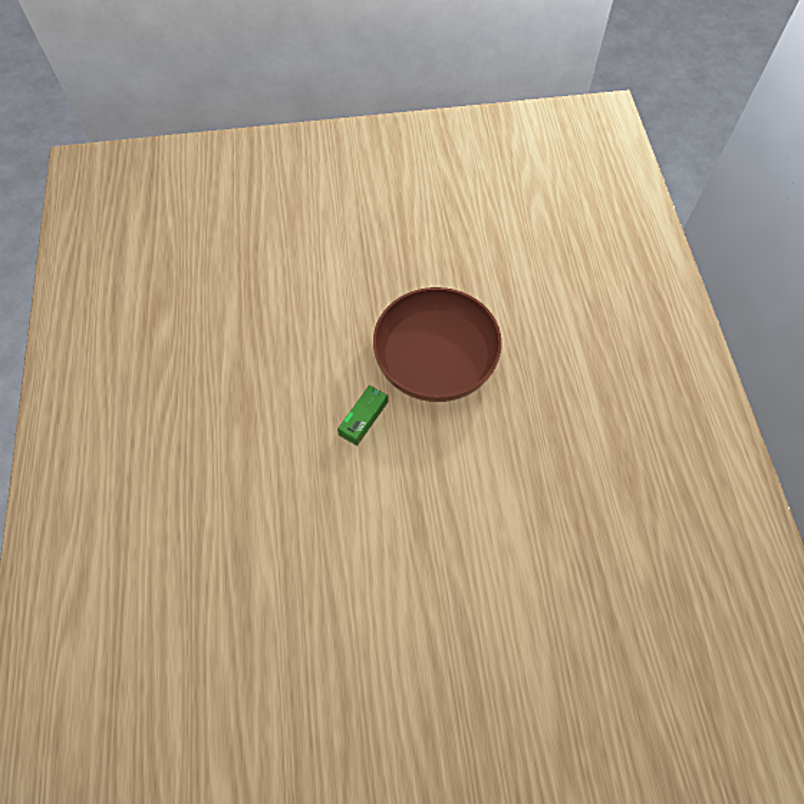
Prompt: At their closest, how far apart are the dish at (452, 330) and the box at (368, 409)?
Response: ~0.4 inches

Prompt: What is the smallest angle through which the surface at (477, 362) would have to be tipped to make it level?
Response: ~1°

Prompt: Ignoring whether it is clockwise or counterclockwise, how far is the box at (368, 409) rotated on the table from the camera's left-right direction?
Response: ~58°

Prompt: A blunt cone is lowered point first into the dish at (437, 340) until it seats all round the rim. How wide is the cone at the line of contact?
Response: ~4.3 inches

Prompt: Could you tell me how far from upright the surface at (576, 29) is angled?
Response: ~0°

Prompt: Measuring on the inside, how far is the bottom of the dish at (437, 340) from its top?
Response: ~0.9 inches

